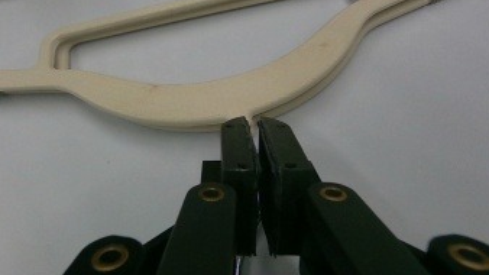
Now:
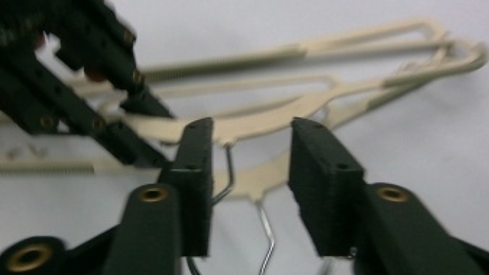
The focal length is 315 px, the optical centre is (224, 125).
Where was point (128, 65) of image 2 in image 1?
moved
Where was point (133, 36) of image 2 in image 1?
moved
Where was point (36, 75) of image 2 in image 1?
moved
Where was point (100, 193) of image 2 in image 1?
[6, 122]
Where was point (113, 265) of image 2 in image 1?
on the gripper
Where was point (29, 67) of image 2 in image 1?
moved
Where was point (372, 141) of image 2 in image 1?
[436, 47]
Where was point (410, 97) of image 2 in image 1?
out of view
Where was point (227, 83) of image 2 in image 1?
out of view
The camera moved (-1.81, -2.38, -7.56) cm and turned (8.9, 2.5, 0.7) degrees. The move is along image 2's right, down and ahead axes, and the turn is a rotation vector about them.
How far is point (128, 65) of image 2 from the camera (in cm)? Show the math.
Same point in image 1: it moved, so can't triangulate
Depth ≈ 17.1 cm
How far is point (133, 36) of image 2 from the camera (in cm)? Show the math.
Same point in image 1: it moved, so can't triangulate
Depth ≈ 17.2 cm
